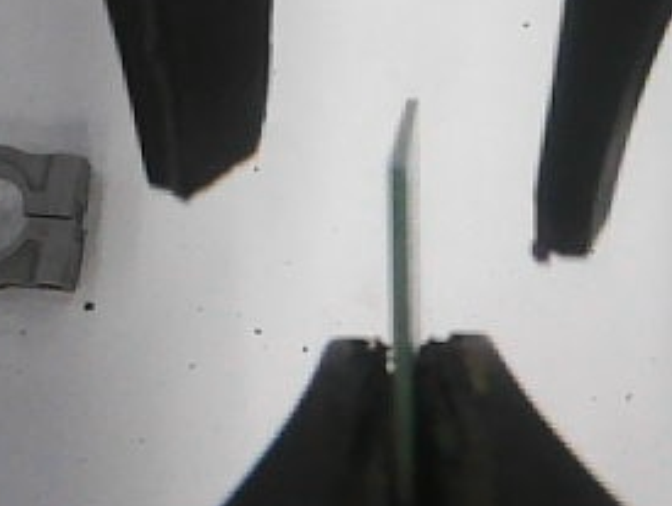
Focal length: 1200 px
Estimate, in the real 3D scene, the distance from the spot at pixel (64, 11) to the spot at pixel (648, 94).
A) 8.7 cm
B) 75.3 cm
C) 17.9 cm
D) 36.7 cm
C

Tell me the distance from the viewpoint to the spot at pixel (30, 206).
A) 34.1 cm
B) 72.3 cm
A

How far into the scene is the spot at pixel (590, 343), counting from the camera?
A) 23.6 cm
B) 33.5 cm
B

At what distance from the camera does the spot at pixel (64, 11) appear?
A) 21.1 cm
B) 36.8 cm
B

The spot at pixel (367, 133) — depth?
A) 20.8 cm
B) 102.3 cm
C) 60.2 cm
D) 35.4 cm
D

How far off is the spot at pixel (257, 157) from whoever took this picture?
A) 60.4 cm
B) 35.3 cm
B

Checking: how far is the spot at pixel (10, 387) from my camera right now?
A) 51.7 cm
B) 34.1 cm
B

